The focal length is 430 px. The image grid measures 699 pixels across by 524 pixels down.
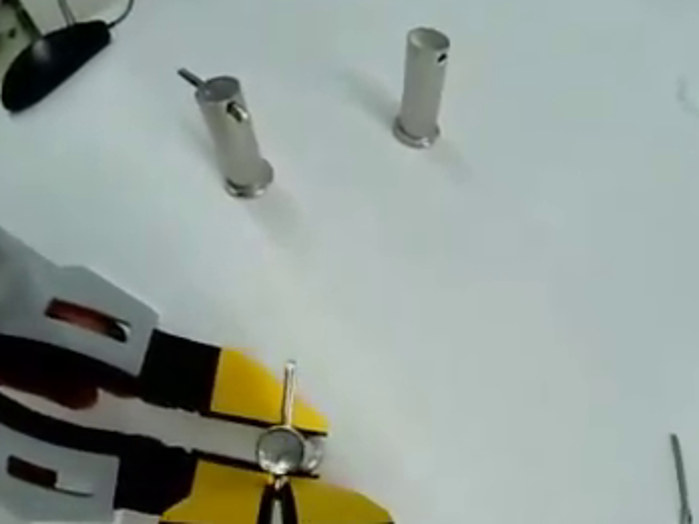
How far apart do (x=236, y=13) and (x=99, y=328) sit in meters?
0.285

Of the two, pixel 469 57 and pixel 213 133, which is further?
pixel 469 57

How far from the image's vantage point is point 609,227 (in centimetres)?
20.4

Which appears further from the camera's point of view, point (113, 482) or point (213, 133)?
point (213, 133)

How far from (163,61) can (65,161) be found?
103 mm

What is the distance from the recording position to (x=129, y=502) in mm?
93

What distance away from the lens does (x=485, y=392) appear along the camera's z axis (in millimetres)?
168

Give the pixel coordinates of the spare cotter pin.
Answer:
[677, 478]

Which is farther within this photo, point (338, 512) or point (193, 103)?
point (193, 103)

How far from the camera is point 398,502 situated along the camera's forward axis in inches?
5.86

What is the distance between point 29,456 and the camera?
8.2 cm

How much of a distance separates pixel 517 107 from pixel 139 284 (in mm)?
239

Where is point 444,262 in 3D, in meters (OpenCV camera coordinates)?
(0.044, 0.000, 0.194)

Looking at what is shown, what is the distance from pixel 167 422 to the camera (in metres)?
0.160

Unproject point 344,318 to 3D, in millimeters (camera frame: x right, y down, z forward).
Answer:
(-2, 24, 182)

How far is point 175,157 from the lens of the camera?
22.2 centimetres

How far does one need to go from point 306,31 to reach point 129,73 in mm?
132

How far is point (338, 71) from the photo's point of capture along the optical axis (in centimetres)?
25.1
